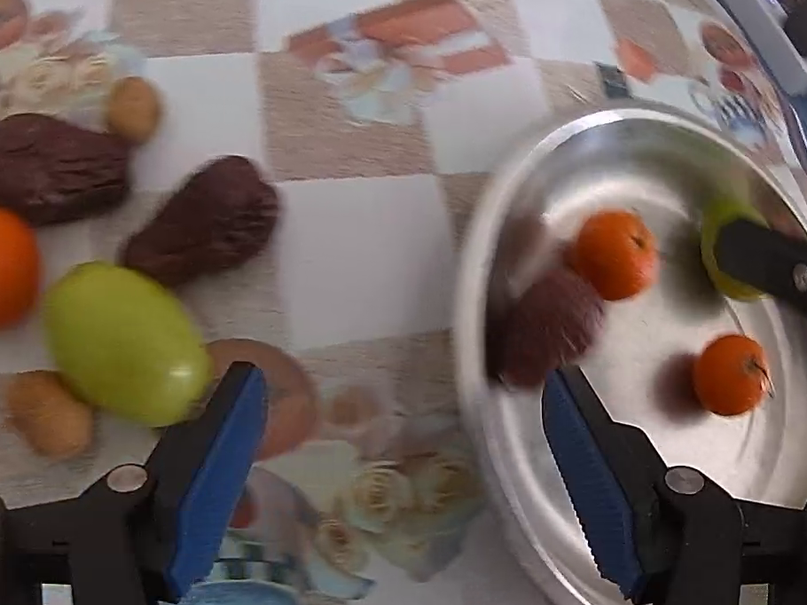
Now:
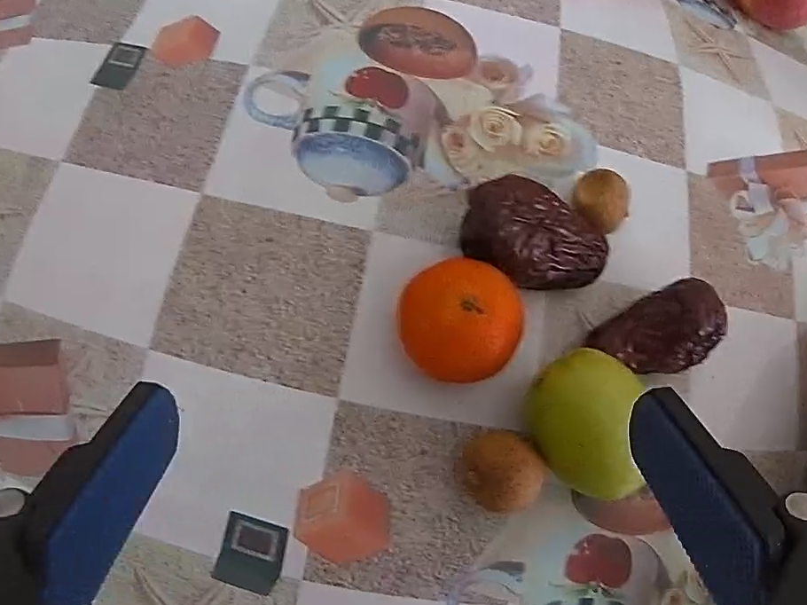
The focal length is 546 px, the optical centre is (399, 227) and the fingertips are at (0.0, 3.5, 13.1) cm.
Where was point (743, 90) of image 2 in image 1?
out of view
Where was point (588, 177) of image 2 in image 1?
[113, 92]
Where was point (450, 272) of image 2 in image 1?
out of view
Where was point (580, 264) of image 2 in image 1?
[92, 180]
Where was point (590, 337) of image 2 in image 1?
[125, 253]
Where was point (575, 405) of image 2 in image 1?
[75, 327]
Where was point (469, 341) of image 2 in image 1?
out of view
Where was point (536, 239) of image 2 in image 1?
[28, 167]
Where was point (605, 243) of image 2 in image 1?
[124, 151]
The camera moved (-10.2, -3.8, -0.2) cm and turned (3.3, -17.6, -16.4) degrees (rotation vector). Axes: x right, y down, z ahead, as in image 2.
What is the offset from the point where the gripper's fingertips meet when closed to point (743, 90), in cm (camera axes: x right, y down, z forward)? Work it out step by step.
In image 1: out of view, so can't triangulate
Estimated depth ~ 24.8 cm
Right of the camera ~ 18.8 cm
Down from the camera ~ -7.5 cm
Offset = (right, down, depth) - fingertips = (18.8, -7.5, 24.8) - (0.0, 3.5, 13.1) = (18.8, -11.0, 11.7) cm
Between the fingers? no
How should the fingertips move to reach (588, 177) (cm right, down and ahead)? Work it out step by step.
In image 1: (113, 92)
Lens distortion: too large to triangulate
Estimated depth ~ 19.8 cm
Right of the camera ~ 7.2 cm
Down from the camera ~ -1.9 cm
Offset = (right, down, depth) - fingertips = (7.2, -1.9, 19.8) - (0.0, 3.5, 13.1) = (7.2, -5.4, 6.7) cm
Between the fingers? no
